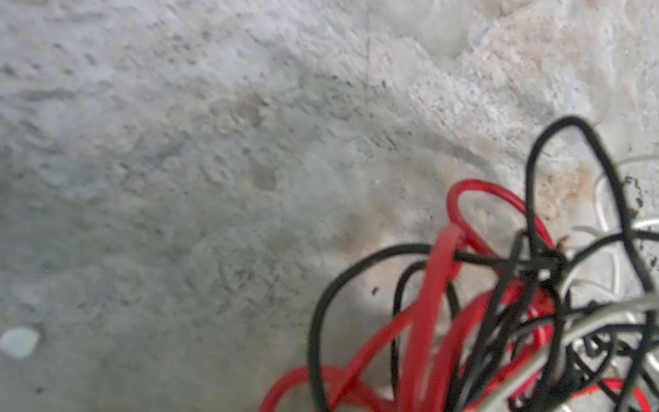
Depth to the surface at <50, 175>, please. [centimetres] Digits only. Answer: 8.4
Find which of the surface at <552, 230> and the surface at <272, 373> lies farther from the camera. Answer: surface at <552, 230>
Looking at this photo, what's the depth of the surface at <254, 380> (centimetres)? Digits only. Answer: 9.8
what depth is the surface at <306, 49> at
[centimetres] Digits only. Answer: 9.6
